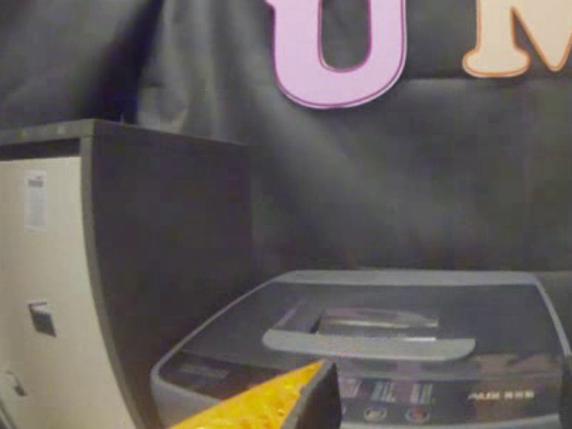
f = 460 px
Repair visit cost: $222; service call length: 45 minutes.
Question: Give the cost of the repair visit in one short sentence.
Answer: The repair visit costs $222.

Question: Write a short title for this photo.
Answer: Top-loading washing machine beside a cabinet

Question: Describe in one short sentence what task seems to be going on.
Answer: The gripper seems to be approaching a washing machine, perhaps to use it, though the exact task isn't clear.

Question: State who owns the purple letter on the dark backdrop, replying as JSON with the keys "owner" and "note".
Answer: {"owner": null, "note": "The photo does not show who owns the purple letter, so I can't tell."}

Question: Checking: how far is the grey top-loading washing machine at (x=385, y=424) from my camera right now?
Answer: It's roughly 30.3 centimetres from the lens.

